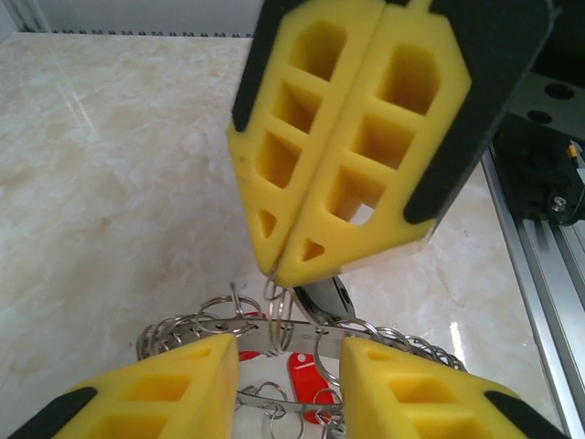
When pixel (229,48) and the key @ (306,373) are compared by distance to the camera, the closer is the key @ (306,373).
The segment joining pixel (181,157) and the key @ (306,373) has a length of 25.9 centimetres.
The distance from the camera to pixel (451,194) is 6.4 centimetres.
